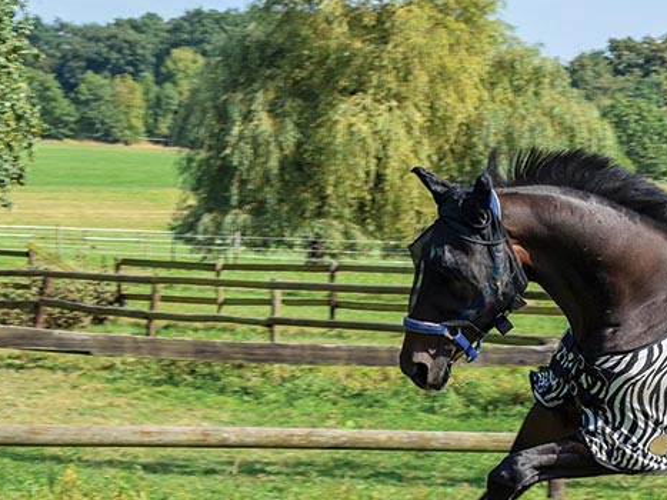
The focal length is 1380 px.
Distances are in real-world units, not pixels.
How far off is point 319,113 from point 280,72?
4.72ft

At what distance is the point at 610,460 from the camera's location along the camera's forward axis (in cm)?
529

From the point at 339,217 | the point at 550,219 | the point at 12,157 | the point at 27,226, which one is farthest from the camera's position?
the point at 27,226

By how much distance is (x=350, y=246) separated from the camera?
2956cm

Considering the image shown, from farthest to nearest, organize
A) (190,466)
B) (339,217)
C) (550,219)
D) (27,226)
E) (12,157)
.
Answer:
(27,226) → (339,217) → (12,157) → (190,466) → (550,219)

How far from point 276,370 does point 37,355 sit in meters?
3.83

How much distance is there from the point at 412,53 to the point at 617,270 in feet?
82.1

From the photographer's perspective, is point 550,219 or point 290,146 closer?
point 550,219

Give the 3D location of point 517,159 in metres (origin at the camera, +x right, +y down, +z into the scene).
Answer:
(0.81, -0.40, 6.04)

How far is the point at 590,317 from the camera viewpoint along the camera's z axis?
5493 mm

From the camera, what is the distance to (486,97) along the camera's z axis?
30896 mm

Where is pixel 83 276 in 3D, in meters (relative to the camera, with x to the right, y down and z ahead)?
(-3.60, 0.41, 20.70)

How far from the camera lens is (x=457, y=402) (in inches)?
571

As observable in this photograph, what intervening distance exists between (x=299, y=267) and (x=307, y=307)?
11.1 ft

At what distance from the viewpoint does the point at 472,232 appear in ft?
17.6

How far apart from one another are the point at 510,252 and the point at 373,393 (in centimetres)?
1031

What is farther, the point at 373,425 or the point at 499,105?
the point at 499,105

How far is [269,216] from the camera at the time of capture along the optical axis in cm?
3008

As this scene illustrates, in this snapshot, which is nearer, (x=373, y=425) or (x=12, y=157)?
(x=373, y=425)

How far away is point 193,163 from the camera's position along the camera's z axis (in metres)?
32.0

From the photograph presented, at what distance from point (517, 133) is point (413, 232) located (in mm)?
3649

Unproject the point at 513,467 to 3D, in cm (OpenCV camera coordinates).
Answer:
(71, 86, 537)

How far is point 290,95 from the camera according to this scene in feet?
100
